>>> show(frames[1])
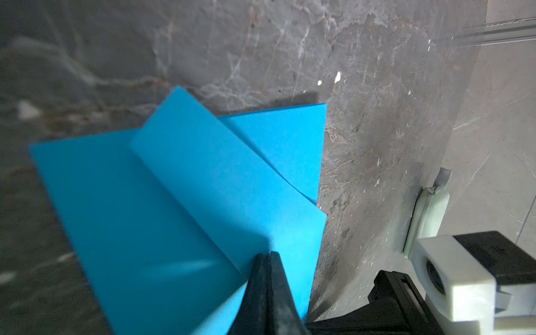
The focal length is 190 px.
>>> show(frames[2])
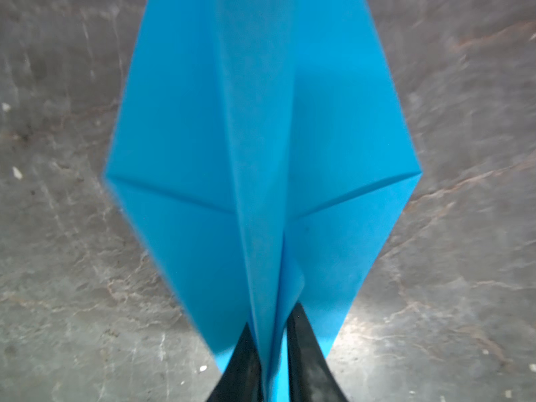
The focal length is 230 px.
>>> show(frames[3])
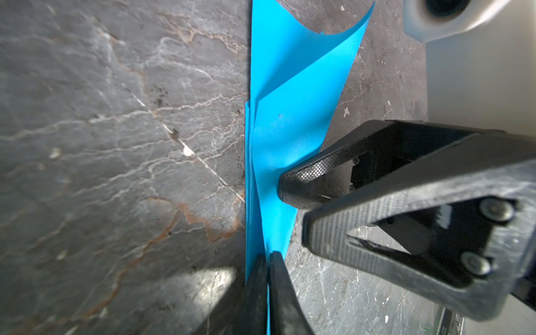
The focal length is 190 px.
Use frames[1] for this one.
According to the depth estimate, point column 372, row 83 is 5.1 inches from the camera.
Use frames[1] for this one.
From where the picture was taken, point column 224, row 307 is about 3.3 inches away.
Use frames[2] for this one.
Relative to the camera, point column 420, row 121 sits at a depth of 3.3 inches.
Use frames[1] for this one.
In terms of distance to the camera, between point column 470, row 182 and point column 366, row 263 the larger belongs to point column 470, row 182.
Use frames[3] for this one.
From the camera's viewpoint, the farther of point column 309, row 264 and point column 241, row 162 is point column 309, row 264.
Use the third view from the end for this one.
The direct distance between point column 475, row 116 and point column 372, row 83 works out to 25.1 inches.
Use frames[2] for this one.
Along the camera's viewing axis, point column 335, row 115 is 3.3 inches out.
